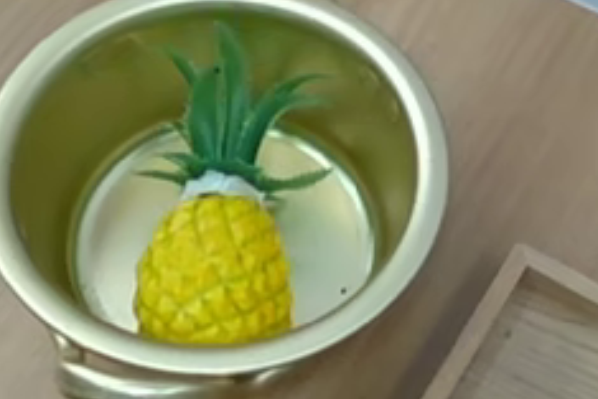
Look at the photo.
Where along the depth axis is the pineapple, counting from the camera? It's roughly 34cm from the lens.
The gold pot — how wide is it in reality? About 16cm.
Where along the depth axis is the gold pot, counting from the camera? Somewhere near 39cm.
